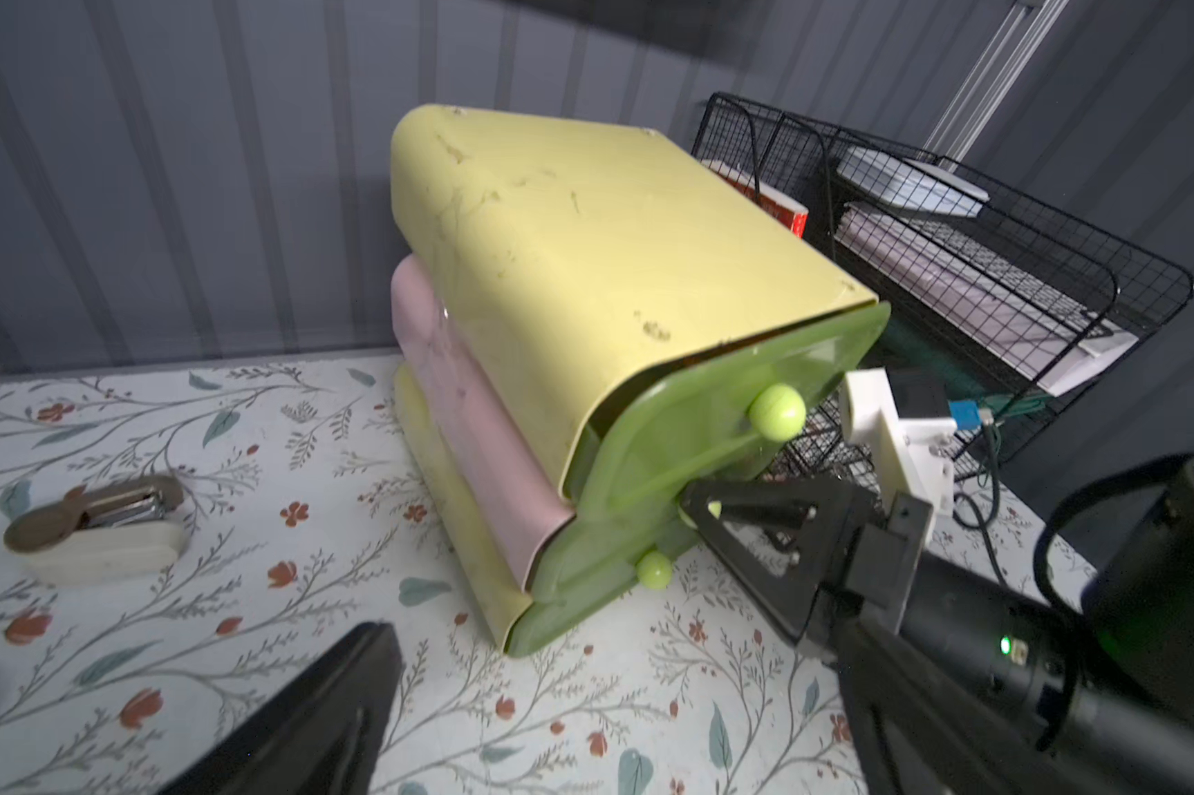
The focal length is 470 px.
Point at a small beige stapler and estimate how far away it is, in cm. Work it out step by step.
Position in the image: (97, 537)
Edge pixels: (88, 493), (109, 579)
Size in the image = sqrt((109 - 88)**2 + (579 - 493)**2) = 89 px
Actual size ~ 4.6 cm
Depth = focal length * actual size / size in the image = 470 * 4.6 / 89 = 24.3 cm
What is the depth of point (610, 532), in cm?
22.2
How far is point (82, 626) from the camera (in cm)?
23.9
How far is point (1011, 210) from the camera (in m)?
0.578
